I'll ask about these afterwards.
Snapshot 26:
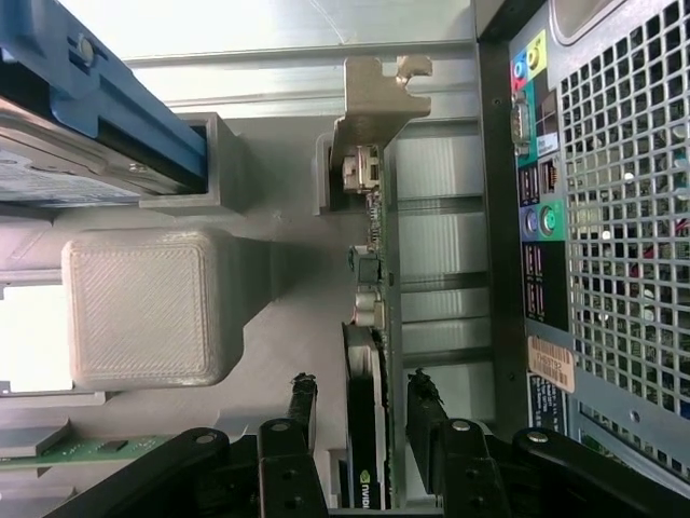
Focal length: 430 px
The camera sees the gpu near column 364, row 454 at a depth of 14.0 centimetres.
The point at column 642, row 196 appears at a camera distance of 12.5 centimetres.
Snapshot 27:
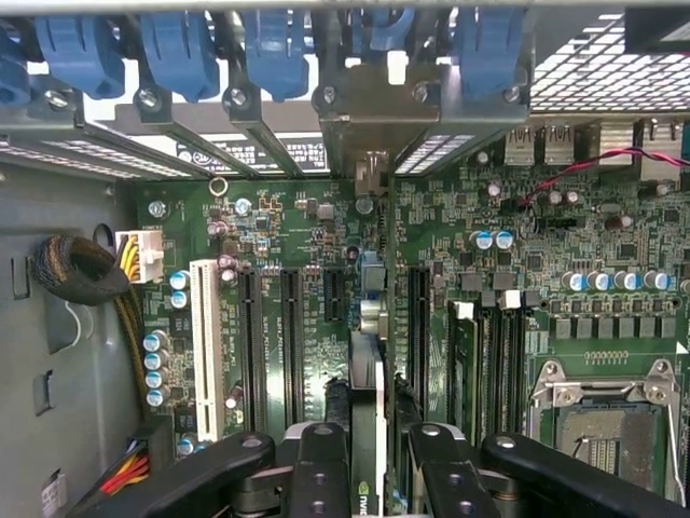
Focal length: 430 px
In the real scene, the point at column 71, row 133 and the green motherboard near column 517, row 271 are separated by 18.7 centimetres, point to point.
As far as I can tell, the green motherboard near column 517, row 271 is 20.7 centimetres from the camera.
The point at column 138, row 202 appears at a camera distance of 20.3 centimetres.
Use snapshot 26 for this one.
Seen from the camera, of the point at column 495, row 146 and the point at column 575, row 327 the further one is the point at column 495, row 146.
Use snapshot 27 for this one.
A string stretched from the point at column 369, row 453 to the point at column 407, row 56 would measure 11.4 centimetres.
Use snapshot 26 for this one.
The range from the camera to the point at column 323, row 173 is 17.8 centimetres.
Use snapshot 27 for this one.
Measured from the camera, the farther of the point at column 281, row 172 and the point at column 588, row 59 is the point at column 281, row 172.
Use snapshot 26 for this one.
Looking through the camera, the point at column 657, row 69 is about 11.7 centimetres away.
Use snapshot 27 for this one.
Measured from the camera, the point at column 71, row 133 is 10.0 centimetres away.
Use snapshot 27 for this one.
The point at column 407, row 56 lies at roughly 9.3 centimetres from the camera.
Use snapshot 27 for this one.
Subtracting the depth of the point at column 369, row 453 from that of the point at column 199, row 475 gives -4.8 centimetres.
